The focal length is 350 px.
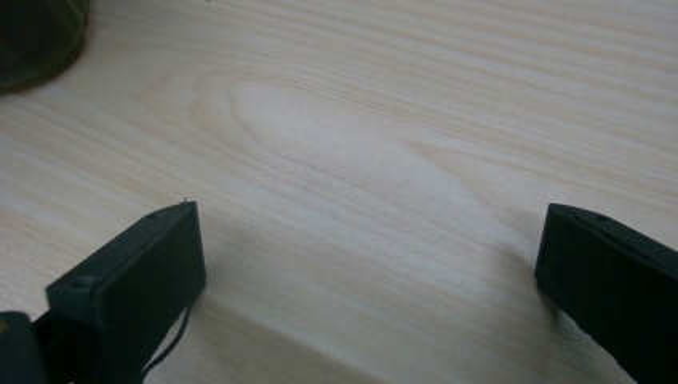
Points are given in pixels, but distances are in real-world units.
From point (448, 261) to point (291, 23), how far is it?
116 mm

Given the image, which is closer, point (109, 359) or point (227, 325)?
point (109, 359)

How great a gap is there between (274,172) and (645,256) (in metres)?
0.094

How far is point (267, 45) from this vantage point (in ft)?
0.465

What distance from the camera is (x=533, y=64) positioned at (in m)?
0.136

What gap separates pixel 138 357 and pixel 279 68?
108 mm

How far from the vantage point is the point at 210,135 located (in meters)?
0.121

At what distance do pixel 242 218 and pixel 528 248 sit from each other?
8.6 centimetres

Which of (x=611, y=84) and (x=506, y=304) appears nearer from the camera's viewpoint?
(x=506, y=304)

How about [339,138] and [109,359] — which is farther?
[339,138]

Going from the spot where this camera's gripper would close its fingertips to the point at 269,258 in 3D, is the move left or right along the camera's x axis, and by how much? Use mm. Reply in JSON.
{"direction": "left", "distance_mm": 29}

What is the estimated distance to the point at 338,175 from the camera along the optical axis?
11.4 cm

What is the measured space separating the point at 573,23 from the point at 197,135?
0.160 m

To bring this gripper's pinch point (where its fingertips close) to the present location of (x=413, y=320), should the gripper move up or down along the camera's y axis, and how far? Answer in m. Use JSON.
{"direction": "down", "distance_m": 0.028}

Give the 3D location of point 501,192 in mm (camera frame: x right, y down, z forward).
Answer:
(52, 0, 111)

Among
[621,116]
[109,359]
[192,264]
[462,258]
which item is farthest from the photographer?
[621,116]

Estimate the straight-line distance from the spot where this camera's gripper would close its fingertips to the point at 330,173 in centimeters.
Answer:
1.7

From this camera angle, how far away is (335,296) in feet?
0.316

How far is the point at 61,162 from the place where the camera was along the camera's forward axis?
0.117m

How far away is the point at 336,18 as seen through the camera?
149 millimetres

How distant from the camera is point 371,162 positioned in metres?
0.116

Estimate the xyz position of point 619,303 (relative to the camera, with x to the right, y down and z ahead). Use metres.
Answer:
(0.053, 0.021, 0.065)

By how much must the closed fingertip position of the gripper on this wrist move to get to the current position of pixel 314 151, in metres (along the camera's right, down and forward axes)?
(-0.017, -0.020, 0.006)

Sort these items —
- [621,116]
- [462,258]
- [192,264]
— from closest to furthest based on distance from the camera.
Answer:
[192,264], [462,258], [621,116]

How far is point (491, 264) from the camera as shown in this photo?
0.328ft

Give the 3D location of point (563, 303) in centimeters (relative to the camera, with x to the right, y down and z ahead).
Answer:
(5.1, 2.5, 7.8)

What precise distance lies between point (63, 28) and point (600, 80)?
205 millimetres
